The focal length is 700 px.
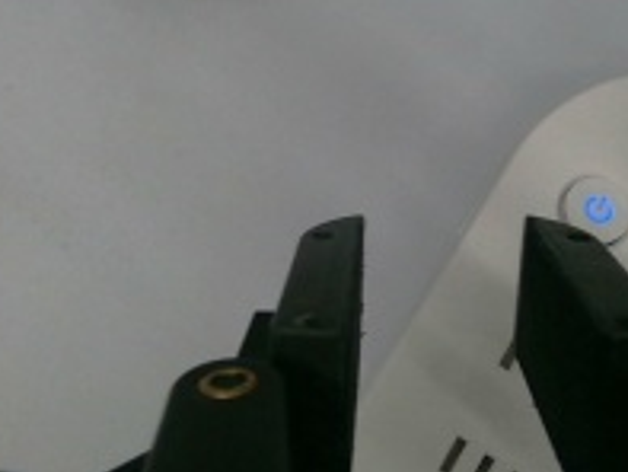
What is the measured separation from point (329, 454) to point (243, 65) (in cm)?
13.7

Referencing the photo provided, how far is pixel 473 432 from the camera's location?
13.9 centimetres

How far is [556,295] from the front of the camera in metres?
0.09

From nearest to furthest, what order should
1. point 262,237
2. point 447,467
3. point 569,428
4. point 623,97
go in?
point 569,428 → point 447,467 → point 623,97 → point 262,237

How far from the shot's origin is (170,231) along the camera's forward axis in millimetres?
181

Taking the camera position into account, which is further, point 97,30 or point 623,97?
point 97,30

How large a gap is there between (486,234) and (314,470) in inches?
3.40

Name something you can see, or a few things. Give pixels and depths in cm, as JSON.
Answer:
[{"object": "power button", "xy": [597, 212], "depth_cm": 14.9}]

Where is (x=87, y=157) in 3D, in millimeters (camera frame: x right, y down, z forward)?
(-59, -21, 186)

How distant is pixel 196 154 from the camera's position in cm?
18.5

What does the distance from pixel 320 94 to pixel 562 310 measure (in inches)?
4.60

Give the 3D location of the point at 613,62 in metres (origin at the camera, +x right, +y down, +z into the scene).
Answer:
(0.085, -0.049, 0.188)

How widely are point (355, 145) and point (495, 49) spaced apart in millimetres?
49

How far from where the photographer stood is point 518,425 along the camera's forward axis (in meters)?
0.14

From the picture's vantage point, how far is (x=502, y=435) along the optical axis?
0.14m

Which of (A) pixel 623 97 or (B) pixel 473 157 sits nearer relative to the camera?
(A) pixel 623 97

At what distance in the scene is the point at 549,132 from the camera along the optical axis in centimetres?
15.6

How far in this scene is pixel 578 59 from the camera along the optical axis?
7.43 inches
